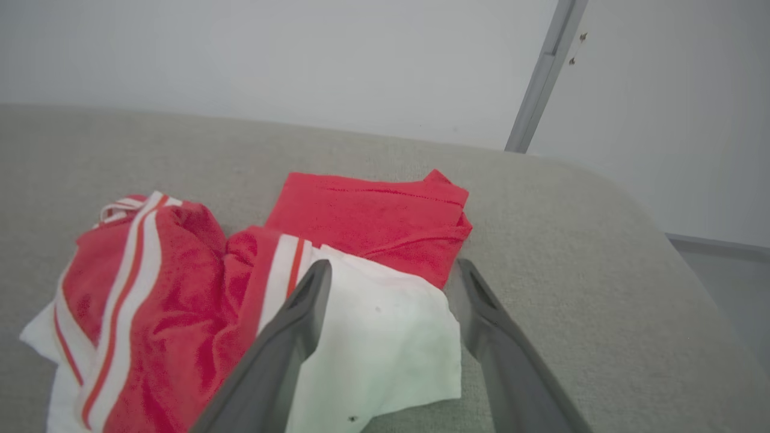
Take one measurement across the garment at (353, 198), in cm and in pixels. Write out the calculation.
Actual span ~ 15.6 cm
Edge pixels: (288, 176), (465, 238)
Span in pixels = sqrt((465 - 288)**2 + (238 - 176)**2) = 188 px
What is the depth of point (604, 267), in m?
0.24
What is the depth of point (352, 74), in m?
0.49
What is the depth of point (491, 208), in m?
0.28
